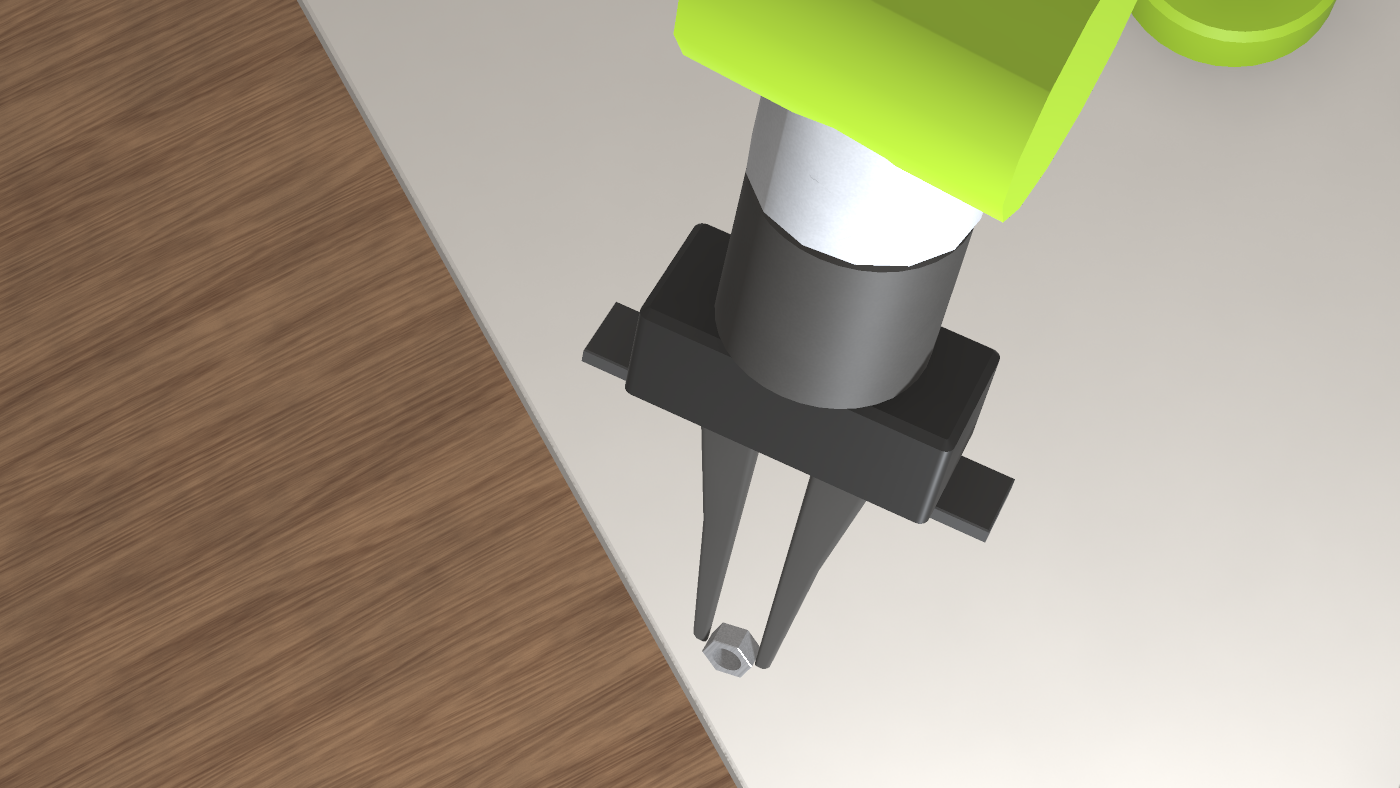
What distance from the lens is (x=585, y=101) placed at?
1.32 meters

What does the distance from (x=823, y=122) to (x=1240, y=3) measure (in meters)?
0.68

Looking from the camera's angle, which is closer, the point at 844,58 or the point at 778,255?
the point at 844,58

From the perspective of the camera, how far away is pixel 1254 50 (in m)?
1.30

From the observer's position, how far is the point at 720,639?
2.912 ft

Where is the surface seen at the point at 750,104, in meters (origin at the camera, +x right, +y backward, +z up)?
(0.025, -1.317, 0.145)

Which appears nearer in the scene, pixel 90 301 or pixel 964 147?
pixel 964 147

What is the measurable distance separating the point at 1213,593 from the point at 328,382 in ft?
2.85

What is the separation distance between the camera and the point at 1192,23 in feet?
4.24

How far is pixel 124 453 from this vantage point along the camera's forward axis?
6.273 feet

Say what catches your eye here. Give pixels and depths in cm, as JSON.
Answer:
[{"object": "nut", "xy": [731, 650], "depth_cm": 88.7}]

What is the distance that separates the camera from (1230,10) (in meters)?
1.29

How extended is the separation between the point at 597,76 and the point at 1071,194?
24.4cm

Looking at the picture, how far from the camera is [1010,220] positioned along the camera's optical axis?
1.29m

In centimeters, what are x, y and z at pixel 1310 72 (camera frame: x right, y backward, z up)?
(30.6, -131.9, 16.1)

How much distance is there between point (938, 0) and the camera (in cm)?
62.0

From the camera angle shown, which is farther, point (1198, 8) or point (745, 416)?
point (1198, 8)

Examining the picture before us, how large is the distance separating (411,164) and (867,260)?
64.8 centimetres
